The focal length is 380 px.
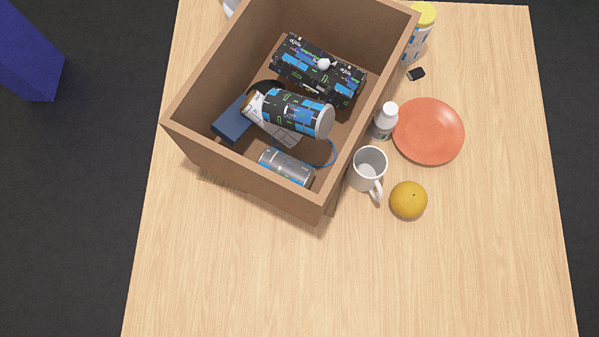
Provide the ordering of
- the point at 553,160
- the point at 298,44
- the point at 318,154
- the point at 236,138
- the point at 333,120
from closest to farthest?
the point at 333,120 → the point at 236,138 → the point at 298,44 → the point at 318,154 → the point at 553,160

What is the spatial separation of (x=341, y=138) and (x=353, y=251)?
0.246m

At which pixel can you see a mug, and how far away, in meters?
(369, 167), 0.827 meters

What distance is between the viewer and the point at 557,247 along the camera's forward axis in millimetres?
782

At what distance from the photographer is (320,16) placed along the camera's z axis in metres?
0.807

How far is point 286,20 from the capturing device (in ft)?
2.879

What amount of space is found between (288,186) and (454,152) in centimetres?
42.9

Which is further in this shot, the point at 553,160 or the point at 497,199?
the point at 553,160

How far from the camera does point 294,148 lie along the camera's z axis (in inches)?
32.97

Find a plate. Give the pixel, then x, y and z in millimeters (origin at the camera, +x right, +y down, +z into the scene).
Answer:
[428, 131], at (290, -83, 853)

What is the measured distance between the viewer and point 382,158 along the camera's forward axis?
0.748 m

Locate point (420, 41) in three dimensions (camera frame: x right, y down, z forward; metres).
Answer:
(0.259, -0.272, 0.817)

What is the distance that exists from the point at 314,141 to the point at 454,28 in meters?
0.462

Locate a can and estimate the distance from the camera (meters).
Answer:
(298, 113), 0.651 meters

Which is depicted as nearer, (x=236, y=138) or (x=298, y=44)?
(x=236, y=138)

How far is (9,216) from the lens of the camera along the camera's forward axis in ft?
5.544

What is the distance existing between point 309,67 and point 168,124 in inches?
11.90

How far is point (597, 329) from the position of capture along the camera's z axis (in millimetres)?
1561

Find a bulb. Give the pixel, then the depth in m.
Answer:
(325, 63), 0.748 m

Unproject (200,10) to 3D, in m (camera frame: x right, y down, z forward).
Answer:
(-0.248, -0.395, 0.952)

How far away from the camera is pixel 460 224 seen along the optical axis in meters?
0.795
